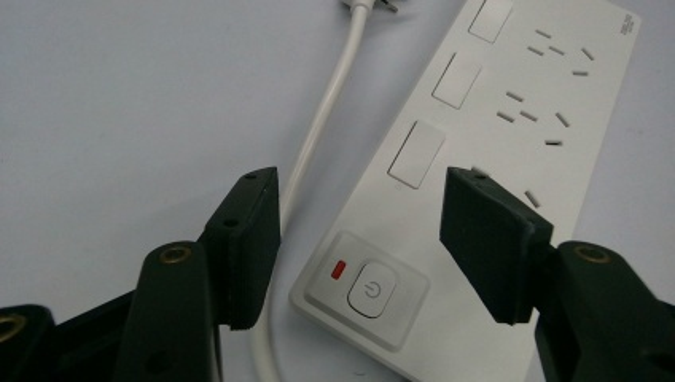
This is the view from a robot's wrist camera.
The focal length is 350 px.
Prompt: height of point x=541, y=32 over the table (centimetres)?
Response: Its height is 2.5 centimeters.

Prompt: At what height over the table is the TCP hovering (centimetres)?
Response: The tips are 4.8 centimeters up.

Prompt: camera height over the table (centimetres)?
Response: The camera is at 15.2 centimeters.

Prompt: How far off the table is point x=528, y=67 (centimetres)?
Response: It's 2.5 centimeters up.

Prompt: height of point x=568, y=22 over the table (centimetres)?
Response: It's 2.5 centimeters up.

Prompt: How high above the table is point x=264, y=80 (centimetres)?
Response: It's 0.0 centimeters up.

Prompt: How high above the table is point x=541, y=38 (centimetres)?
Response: Its height is 2.5 centimeters.

